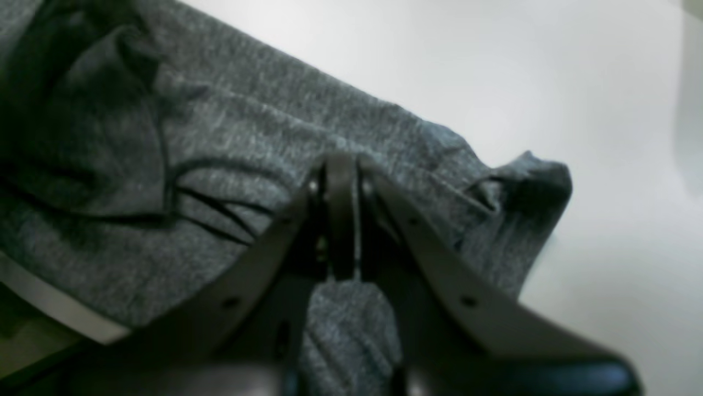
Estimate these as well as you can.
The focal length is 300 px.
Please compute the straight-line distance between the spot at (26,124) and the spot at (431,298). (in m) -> 0.22 m
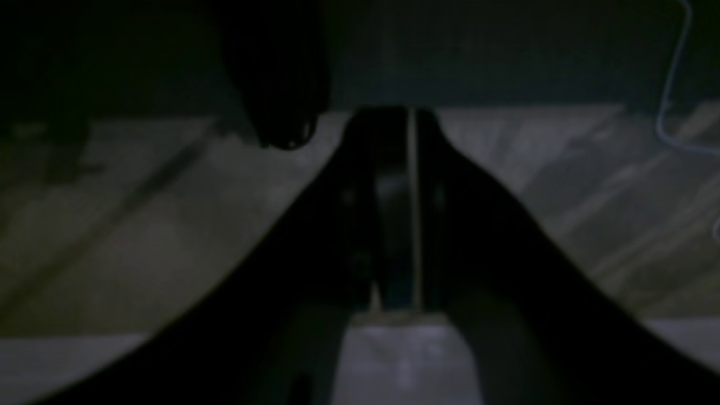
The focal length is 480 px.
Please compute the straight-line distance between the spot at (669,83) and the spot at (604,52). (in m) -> 0.12 m
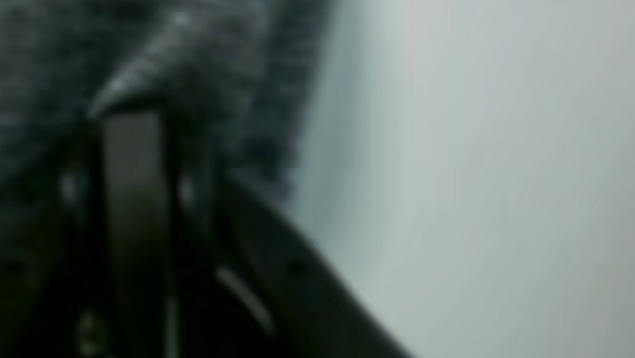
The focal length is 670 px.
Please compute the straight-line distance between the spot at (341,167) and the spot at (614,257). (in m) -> 0.05 m
